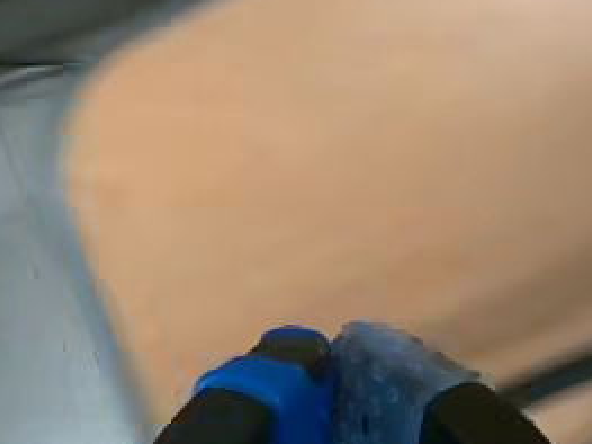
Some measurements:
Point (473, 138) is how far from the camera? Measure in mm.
Close to 335 millimeters.
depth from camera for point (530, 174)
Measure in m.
0.338 meters or so.
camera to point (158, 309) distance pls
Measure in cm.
Somewhere near 33.4 centimeters.
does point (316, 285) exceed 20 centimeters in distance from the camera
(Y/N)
Y
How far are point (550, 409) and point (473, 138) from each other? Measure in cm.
About 11.2 centimeters apart.
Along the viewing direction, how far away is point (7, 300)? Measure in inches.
39.4 inches, roughly.
